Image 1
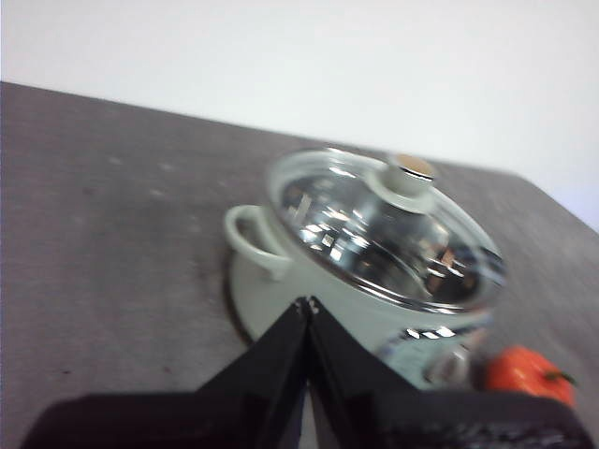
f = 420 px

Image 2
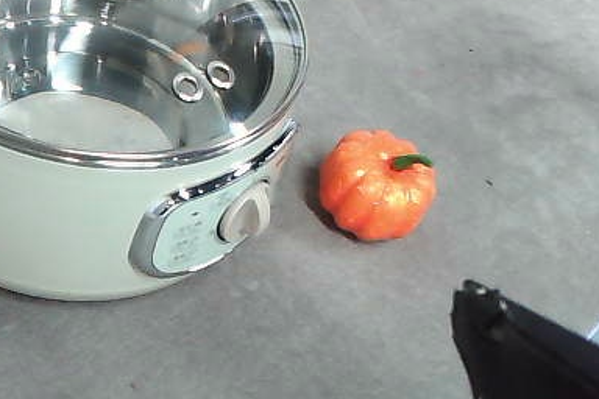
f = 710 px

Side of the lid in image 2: left.
